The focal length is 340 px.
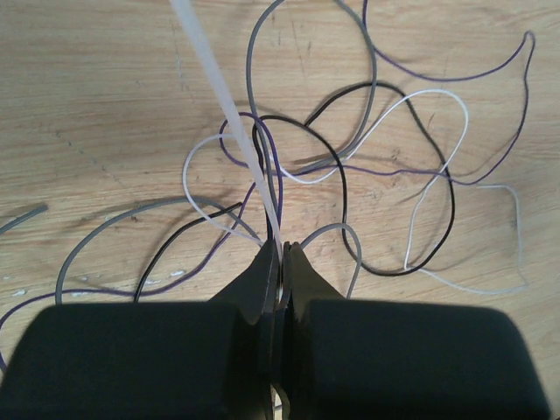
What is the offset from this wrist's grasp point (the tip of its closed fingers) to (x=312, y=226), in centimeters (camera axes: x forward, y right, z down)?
(9.2, 2.9, -0.7)

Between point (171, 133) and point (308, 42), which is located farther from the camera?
point (308, 42)

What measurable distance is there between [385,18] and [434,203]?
14.8cm

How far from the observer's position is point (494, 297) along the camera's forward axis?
0.338 m

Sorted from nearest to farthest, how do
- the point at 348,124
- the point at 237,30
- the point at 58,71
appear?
the point at 58,71 < the point at 237,30 < the point at 348,124

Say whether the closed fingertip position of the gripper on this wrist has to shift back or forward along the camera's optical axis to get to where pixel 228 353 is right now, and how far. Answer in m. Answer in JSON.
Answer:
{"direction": "back", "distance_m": 0.115}

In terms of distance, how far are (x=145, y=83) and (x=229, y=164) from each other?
0.210 feet

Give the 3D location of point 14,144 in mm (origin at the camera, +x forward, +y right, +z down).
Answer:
(166, -130, -33)

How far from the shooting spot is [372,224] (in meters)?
0.263

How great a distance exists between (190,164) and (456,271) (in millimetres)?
253

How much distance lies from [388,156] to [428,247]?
91mm

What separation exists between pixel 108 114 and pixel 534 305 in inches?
17.34

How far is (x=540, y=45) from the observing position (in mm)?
306

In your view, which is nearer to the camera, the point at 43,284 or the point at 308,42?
the point at 43,284

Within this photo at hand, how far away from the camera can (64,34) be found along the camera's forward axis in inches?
6.58

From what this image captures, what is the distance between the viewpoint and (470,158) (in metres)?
0.294

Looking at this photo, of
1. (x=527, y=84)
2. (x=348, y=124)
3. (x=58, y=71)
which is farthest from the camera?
(x=527, y=84)

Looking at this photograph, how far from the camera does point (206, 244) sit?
0.213m

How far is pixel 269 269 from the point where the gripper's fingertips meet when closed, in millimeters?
45

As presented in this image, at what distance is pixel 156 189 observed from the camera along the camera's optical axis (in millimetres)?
196

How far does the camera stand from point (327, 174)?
9.46 inches

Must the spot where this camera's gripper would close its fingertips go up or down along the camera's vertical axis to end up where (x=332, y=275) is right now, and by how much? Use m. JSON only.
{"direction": "down", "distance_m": 0.030}

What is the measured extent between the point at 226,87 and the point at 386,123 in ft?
0.401

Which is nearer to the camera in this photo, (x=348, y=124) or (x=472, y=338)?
(x=472, y=338)

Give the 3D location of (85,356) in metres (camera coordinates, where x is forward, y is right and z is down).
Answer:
(0.031, -0.018, 0.013)

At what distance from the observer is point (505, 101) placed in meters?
0.300

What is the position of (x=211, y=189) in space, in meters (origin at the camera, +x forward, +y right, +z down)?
(0.209, -0.042, -0.013)
